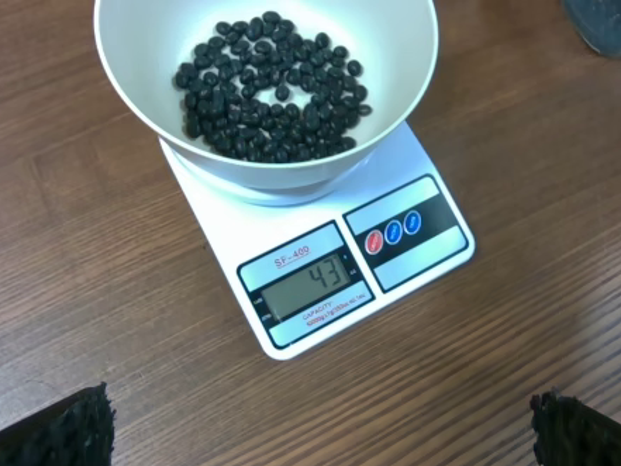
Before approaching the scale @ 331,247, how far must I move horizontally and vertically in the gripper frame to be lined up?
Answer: left by 0.2 cm, down by 4.7 cm
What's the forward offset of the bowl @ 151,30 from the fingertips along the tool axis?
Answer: 20.7 cm
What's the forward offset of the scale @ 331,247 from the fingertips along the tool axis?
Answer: 18.2 cm
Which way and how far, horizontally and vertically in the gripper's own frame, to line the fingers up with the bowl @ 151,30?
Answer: left by 10.1 cm, up by 7.3 cm
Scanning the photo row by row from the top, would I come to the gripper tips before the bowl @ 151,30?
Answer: no
